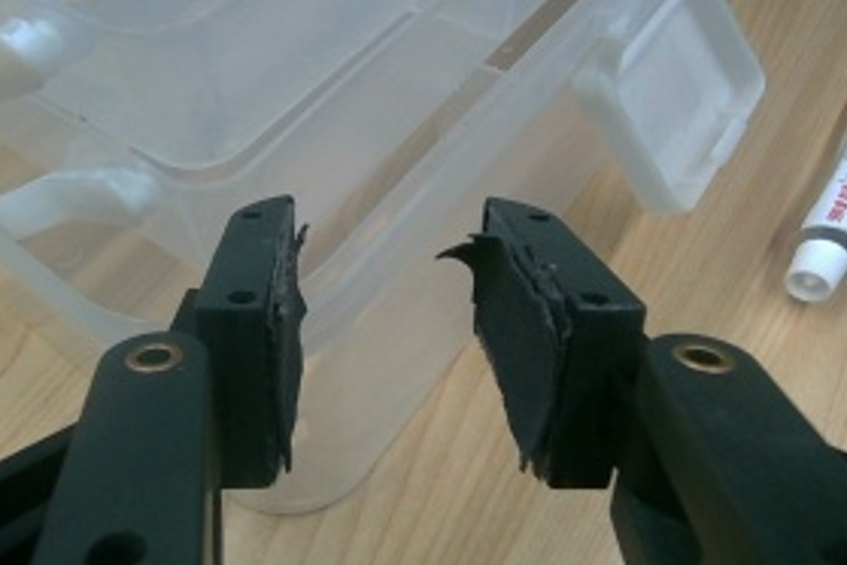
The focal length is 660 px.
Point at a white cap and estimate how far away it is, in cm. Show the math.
Position in the image: (821, 265)
Endpoints: (802, 300), (832, 240)
Size in pixels = sqrt((832 - 802)**2 + (300 - 240)**2) = 67 px
Physical size ~ 2.1 cm
Distance from the camera = focal length * physical size / size in pixels = 660 * 2.1 / 67 = 20.7 cm
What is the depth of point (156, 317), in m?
0.240
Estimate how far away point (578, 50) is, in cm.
16.5
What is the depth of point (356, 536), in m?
0.185
